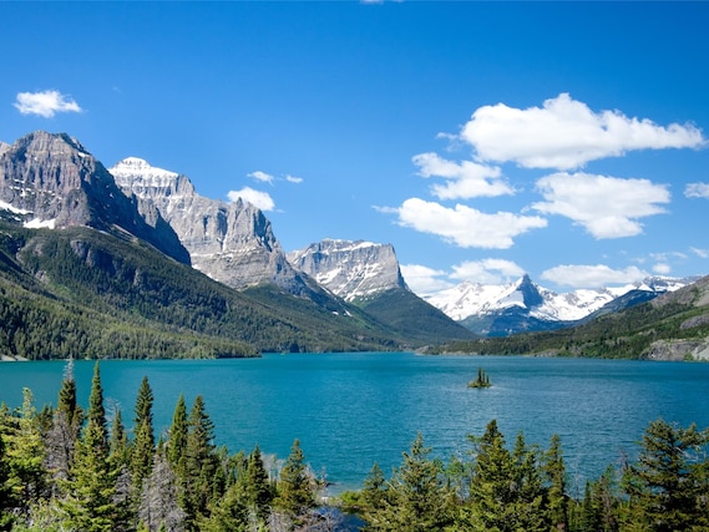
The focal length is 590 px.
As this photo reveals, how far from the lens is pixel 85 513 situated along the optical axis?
4987 cm

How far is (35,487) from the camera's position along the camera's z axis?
69.4 m

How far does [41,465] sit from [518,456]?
55.8 meters

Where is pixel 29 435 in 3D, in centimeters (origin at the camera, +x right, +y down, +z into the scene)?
(-3736, 1948, 6785)

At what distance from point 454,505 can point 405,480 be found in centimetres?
2261

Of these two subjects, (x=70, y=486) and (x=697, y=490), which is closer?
(x=697, y=490)

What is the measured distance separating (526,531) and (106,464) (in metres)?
38.9

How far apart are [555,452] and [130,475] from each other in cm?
5625

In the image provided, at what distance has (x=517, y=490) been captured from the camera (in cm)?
4976

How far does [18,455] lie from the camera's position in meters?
60.8

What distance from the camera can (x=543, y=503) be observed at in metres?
59.7

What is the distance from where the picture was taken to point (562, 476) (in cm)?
7820

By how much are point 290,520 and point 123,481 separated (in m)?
23.2

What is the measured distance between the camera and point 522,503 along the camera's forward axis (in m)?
44.5

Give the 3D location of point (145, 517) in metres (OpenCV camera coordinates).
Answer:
(-23.87, 28.71, 67.45)

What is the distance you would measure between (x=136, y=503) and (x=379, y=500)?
94.1ft

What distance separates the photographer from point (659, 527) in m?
37.7

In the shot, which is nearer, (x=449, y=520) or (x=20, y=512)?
(x=449, y=520)

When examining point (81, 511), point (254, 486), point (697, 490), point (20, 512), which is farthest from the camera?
point (254, 486)

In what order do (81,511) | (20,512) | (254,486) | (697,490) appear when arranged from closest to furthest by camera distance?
1. (697,490)
2. (81,511)
3. (20,512)
4. (254,486)

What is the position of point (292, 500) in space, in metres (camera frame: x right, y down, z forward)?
(-7.00, 26.33, 66.57)

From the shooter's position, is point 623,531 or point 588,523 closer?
point 623,531

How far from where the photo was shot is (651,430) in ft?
135
